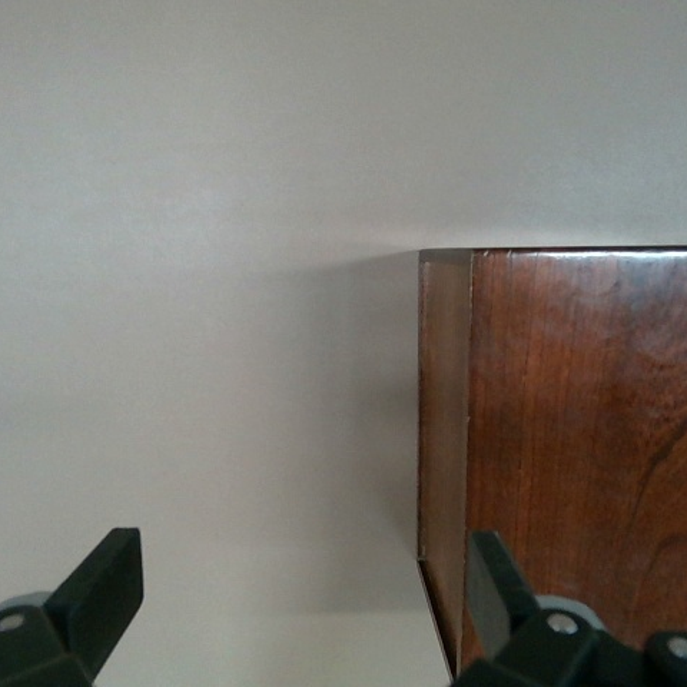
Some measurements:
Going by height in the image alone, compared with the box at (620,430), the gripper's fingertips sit lower.
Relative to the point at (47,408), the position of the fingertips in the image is lower.
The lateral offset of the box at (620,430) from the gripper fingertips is 20.4 centimetres right.
